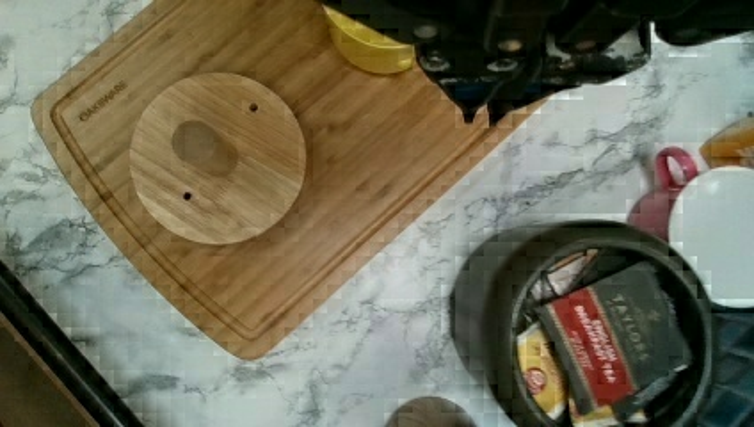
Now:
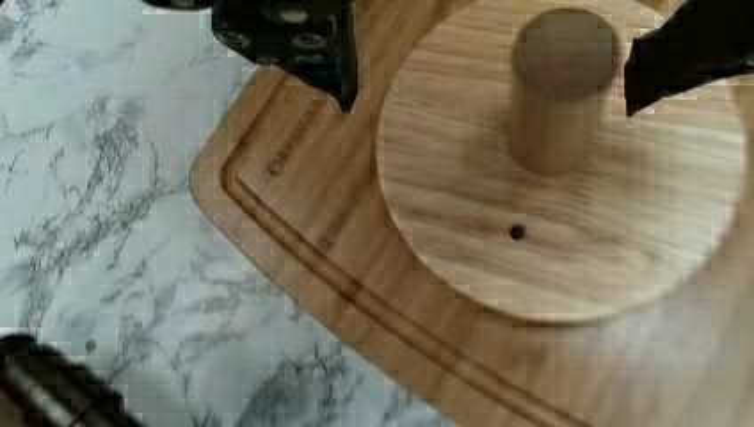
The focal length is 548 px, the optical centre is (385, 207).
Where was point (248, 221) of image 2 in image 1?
[60, 141]
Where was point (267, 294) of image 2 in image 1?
[63, 181]
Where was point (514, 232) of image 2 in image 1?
[186, 196]
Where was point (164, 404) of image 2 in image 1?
out of view
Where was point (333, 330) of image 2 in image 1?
[91, 212]
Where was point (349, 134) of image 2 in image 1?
[131, 112]
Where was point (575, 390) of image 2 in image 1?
[196, 271]
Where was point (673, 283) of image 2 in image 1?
[242, 238]
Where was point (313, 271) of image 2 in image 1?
[89, 179]
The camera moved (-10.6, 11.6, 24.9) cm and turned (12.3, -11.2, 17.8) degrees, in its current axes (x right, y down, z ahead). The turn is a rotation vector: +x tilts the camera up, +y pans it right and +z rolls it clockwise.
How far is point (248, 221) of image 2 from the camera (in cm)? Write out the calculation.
In image 1: (60, 141)
Lens distortion: small
Without the rotation = (60, 141) rotated by (-12.3, 11.2, -17.8) degrees = (200, 338)
Disparity in y = 338 - 221 = 117 px
Pixels from centre = 338 - 207 = 131 px
Depth = (focal length · move down - pixels from centre · move ahead) / disparity = (548 · 11.6 - 131 · 24.9) / 117 = (6356.8 - 3261.9) / 117 = 3094.9 / 117 = 26.5 cm
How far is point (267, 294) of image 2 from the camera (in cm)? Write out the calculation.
In image 1: (63, 181)
Lens distortion: small
Without the rotation = (63, 181) rotated by (-12.3, 11.2, -17.8) degrees = (210, 374)
Disparity in y = 374 - 294 = 80 px
Pixels from centre = 374 - 207 = 167 px
Depth = (focal length · move down - pixels from centre · move ahead) / disparity = (548 · 11.6 - 167 · 24.9) / 80 = (6356.8 - 4158.3) / 80 = 2198.5 / 80 = 27.5 cm
